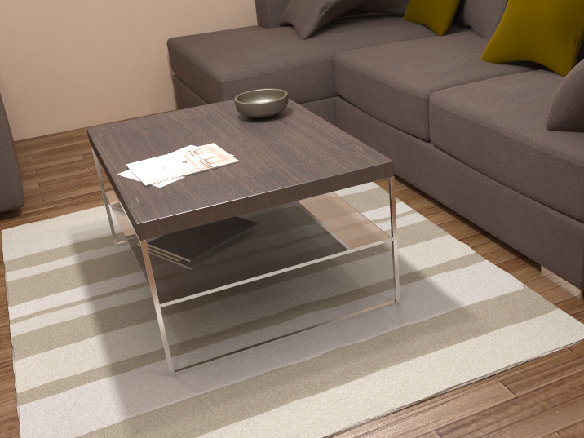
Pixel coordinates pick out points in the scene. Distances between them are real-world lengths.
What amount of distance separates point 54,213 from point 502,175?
89.1 inches

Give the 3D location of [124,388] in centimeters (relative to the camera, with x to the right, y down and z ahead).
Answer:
(-54, 54, 234)

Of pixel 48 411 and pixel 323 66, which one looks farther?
pixel 323 66

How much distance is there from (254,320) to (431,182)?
1.15m

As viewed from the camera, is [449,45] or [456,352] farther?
[449,45]

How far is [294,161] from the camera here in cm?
248

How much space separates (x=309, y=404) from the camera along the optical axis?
2.16 m

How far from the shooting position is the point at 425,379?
2.21 metres

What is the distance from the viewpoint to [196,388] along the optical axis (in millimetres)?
2296

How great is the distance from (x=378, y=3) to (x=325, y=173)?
8.45 ft

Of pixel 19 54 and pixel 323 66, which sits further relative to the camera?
pixel 19 54

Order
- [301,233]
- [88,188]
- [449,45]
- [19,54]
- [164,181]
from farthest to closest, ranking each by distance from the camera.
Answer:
1. [19,54]
2. [88,188]
3. [449,45]
4. [301,233]
5. [164,181]

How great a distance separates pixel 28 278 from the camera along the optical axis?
311 cm

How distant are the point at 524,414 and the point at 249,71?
8.05 ft

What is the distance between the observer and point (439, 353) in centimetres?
232

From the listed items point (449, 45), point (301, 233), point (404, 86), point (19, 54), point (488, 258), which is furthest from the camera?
point (19, 54)

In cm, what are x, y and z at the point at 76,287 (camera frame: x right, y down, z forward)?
(-88, 28, 299)

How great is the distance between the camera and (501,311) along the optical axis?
250cm

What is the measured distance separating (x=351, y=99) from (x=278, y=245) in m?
1.54

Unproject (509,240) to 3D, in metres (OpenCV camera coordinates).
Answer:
(0.86, 0.08, 2.81)

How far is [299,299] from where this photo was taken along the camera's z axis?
2.72m

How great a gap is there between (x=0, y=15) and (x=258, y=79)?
1.91m

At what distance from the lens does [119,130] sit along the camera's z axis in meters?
3.01
